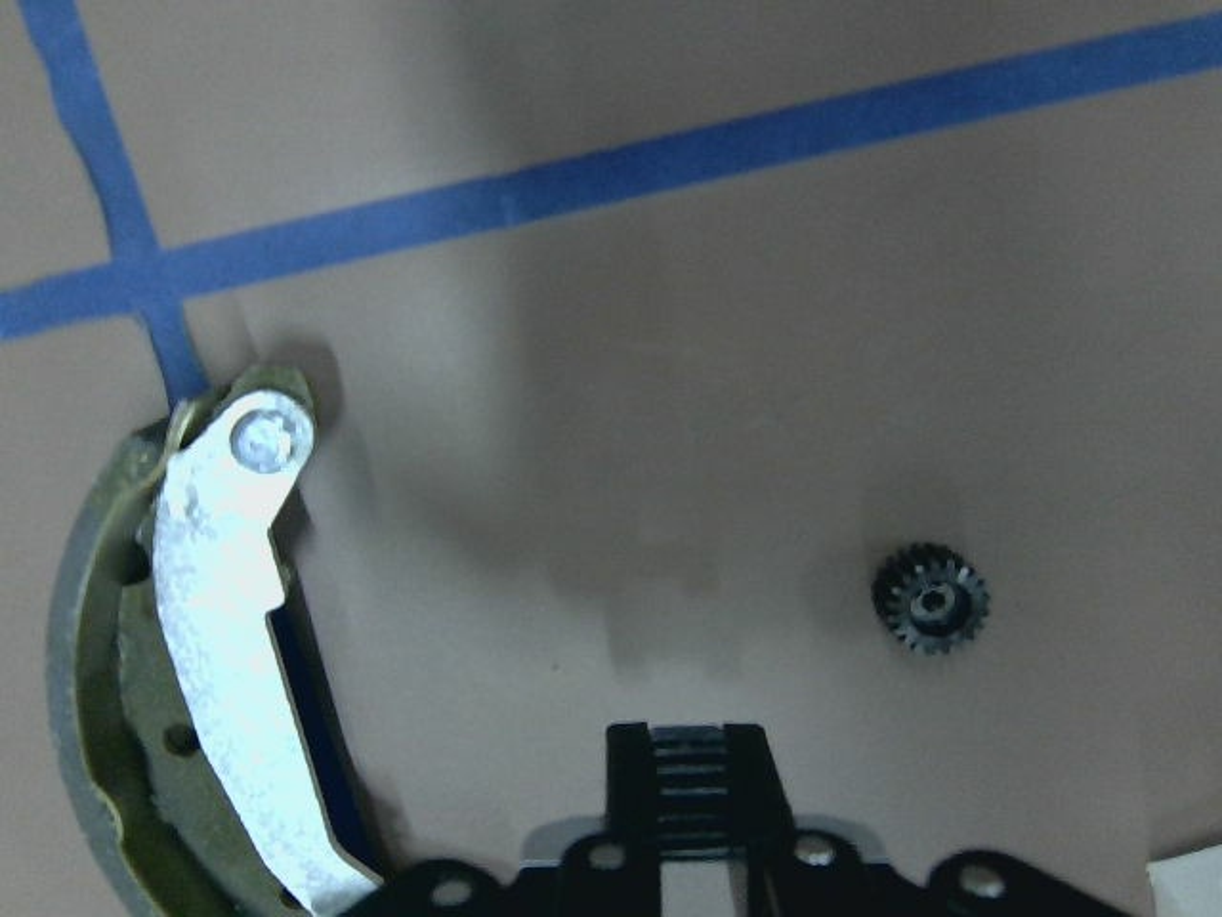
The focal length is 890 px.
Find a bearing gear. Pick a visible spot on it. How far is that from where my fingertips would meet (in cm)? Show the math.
Where the fingertips would meet: at (684, 779), depth ≈ 16.0 cm
Bearing gear: at (930, 597), depth ≈ 18.5 cm
Ahead = object depth - fingertip depth = 18.5 - 16.0 = 2.5 cm
Right of the fingertips ≈ 5.3 cm
Down from the fingertips ≈ -2.9 cm
Distance = √(ahead² + right² + down²) = √(2.5² + 5.3² + (-2.9)²) = 6.5 cm
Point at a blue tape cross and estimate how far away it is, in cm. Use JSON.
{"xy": [146, 281], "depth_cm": 16.9}
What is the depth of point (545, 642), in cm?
19.1
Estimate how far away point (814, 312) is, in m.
0.175
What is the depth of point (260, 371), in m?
0.158
